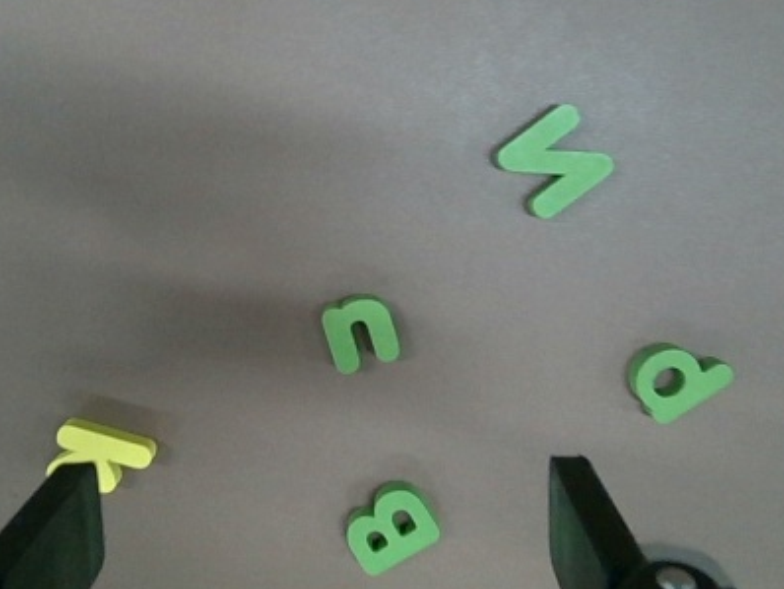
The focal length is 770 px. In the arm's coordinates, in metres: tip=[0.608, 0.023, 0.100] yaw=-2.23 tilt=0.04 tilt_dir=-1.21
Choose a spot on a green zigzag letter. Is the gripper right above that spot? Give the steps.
Green zigzag letter: pixel (526, 156)
Going straight down, the gripper lands at: (336, 342)
Offset right in the image ≈ 0.066 m
Offset up in the image ≈ 0.063 m
Image right, in the arm's axes = (cos(yaw), sin(yaw)) = (cos(-2.23), sin(-2.23)) = (-0.612, -0.790)
Image up, in the arm's axes = (-sin(yaw), cos(yaw)) = (0.790, -0.612)
Move = offset right · image right + offset up · image up = 0.066 · (-0.612, -0.790) + 0.063 · (0.790, -0.612) = (0.009, -0.091) m
Target = tip + move = (0.608, 0.023) + (0.009, -0.091) = (0.617, -0.068) m
Length of the move = √(0.009² + (-0.091)²) = 0.091 m
Lined up (within 0.02 m)? 0.091 ≥ 0.02, so no
